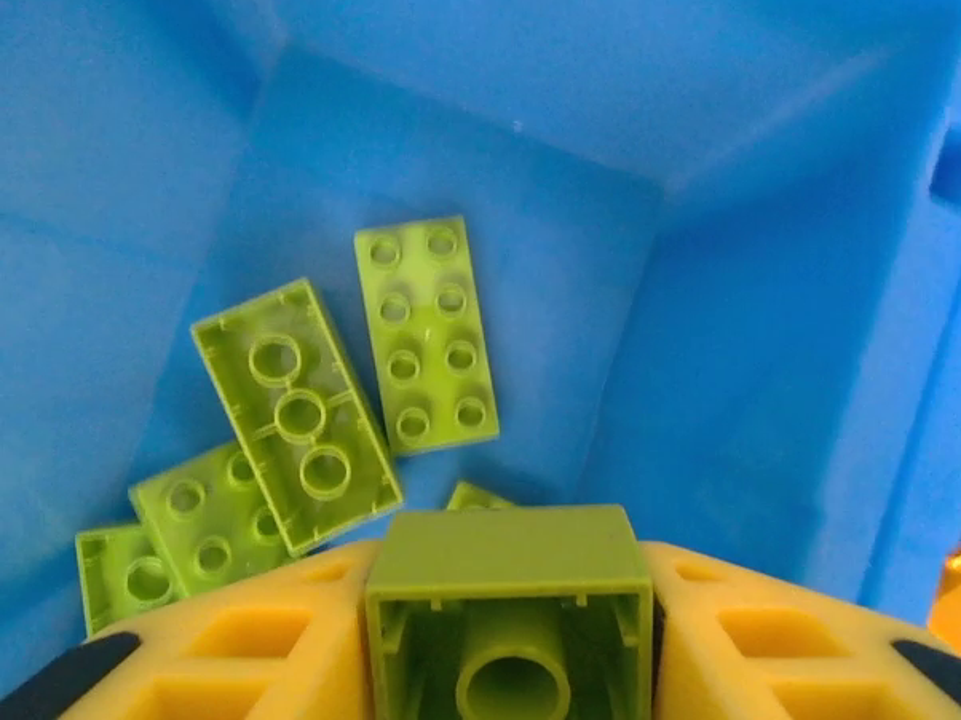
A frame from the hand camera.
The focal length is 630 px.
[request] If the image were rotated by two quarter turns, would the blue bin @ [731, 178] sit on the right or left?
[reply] Left
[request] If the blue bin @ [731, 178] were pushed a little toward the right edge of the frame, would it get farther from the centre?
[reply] Yes
